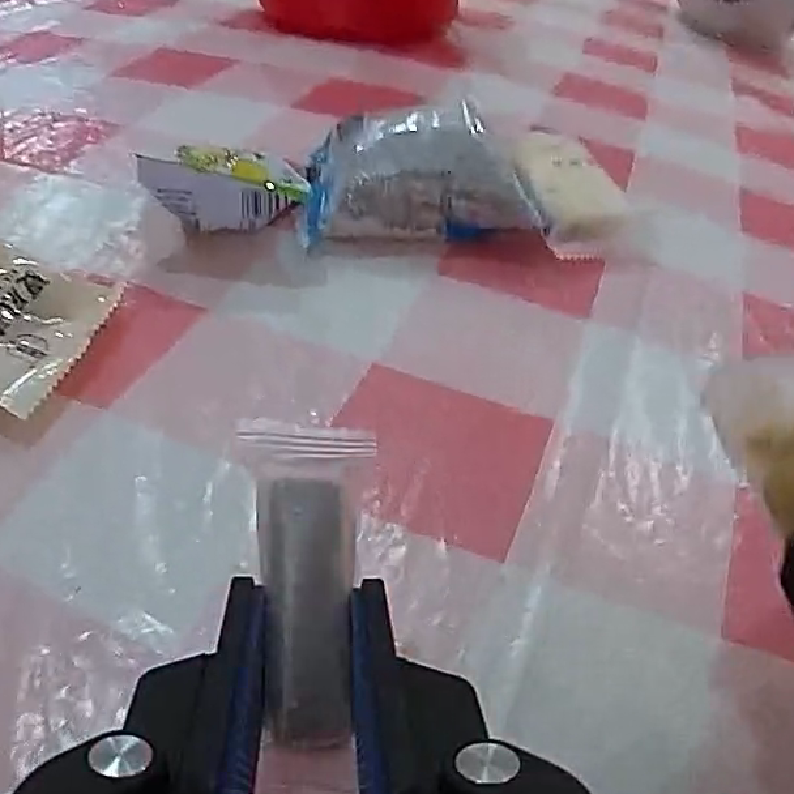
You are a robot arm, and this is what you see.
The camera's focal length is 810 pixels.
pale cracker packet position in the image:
x=564, y=180
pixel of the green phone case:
not in frame
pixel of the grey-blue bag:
x=417, y=180
